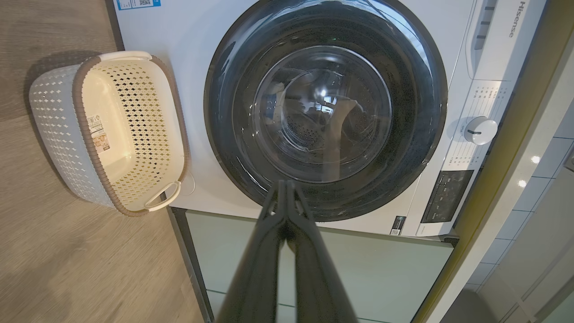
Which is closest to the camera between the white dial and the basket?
the white dial

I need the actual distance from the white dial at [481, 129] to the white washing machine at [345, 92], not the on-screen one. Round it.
10 inches

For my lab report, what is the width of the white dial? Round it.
2 inches

